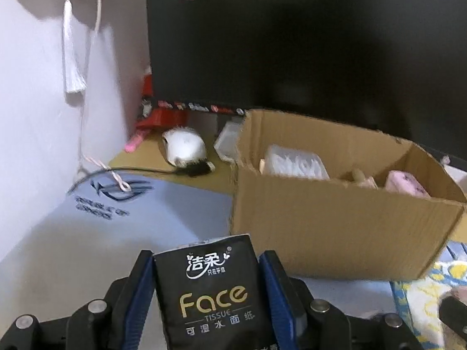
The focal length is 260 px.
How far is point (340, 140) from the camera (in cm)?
28.5
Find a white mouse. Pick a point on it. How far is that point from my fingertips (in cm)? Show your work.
Where the fingertips would meet: pixel (207, 258), depth ≈ 13.1 cm
White mouse: pixel (185, 147), depth ≈ 38.5 cm
Ahead = object depth - fingertip depth = 38.5 - 13.1 = 25.4 cm
Right of the fingertips ≈ -3.5 cm
Down from the fingertips ≈ -10.1 cm
Distance = √(ahead² + right² + down²) = √(25.4² + (-3.5)² + (-10.1)²) = 27.6 cm
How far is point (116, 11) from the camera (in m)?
0.356
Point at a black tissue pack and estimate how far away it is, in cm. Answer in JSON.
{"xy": [210, 288], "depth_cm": 10.0}
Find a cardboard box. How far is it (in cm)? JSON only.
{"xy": [336, 228], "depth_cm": 17.8}
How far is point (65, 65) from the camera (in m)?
0.284
